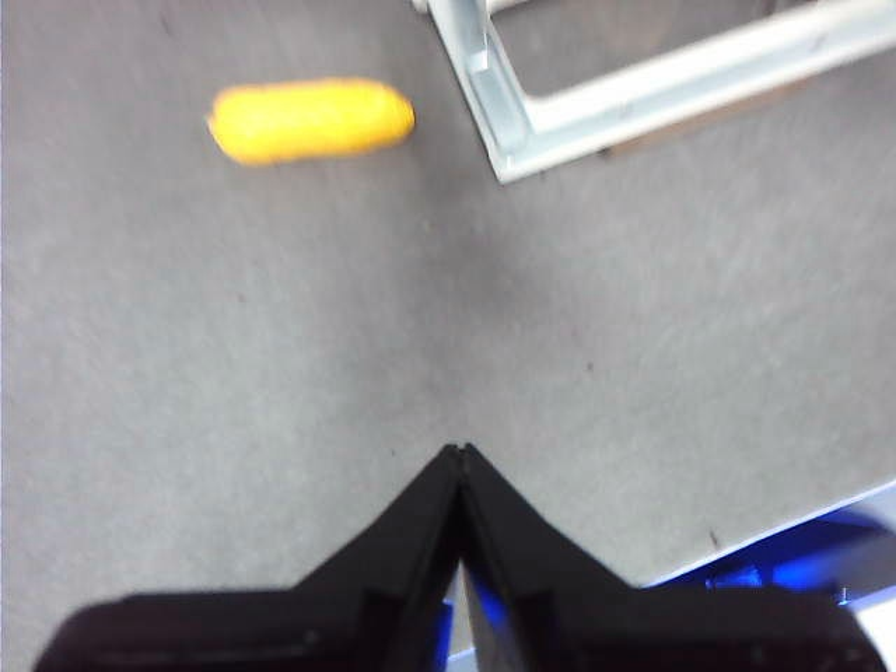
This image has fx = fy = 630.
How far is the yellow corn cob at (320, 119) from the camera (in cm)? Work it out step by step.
Real span ≈ 13.6 cm
Edges: (209, 129), (411, 111)
Apparent span = sqrt((411 - 209)^2 + (129 - 111)^2) = 203 px
Distance from the camera = focal length * real span / apparent span = 630 * 13.6 / 203 = 42.2 cm
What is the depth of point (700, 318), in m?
0.390
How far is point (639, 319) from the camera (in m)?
0.395
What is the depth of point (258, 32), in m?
0.485
